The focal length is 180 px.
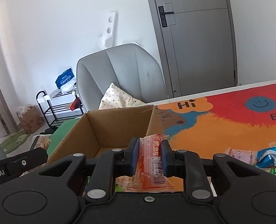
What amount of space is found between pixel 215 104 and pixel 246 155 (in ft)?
0.771

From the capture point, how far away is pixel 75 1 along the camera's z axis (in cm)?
160.6

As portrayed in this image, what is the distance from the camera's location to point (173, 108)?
50.5 cm

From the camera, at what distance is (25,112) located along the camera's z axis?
7.026 feet

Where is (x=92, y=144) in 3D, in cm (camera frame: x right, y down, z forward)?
(-9.9, 7.1, 37.6)

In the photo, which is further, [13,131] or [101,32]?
[13,131]

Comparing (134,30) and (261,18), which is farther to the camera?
(134,30)

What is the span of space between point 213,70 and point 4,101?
9.580 ft

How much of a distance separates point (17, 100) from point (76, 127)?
268.0 centimetres

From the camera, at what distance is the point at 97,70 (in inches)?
35.56

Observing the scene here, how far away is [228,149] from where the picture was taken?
285mm

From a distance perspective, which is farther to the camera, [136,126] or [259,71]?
[259,71]

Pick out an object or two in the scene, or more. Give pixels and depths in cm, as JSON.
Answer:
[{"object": "orange-red snack packet", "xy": [153, 164], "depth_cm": 11.7}, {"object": "colourful mat", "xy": [240, 124], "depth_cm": 36.2}]

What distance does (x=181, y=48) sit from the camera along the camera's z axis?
5.769 ft

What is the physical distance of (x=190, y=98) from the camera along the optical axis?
53.7cm

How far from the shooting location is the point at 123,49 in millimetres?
960

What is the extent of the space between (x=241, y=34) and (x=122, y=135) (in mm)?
1692

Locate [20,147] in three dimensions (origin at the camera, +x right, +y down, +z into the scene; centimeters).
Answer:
(-154.7, 48.9, 194.2)
